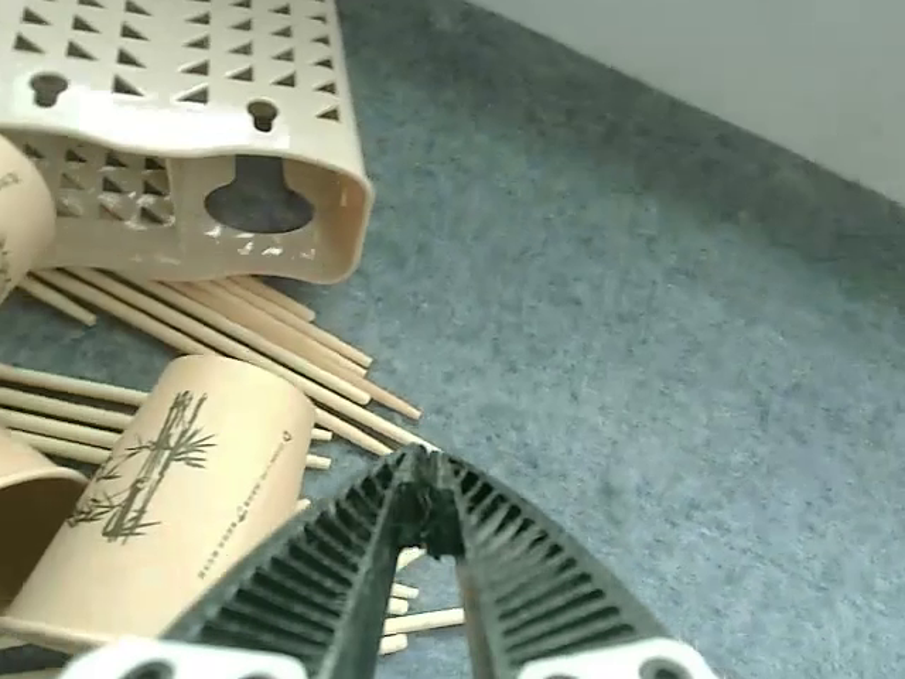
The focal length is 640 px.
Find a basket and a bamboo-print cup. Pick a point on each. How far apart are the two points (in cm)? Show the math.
Basket: pixel (184, 126), depth: about 21.3 cm
Bamboo-print cup: pixel (170, 488), depth: about 17.5 cm
Gap across the image: about 11.3 cm
Depth gap = 21.3 - 17.5 = 3.8 cm
Distance = sqrt(gap across the image^2 + depth gap^2) = sqrt(11.3^2 + 3.8^2) = 11.9 cm
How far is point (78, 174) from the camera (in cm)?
27.9
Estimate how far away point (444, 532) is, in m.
0.113
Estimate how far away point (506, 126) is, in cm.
37.9
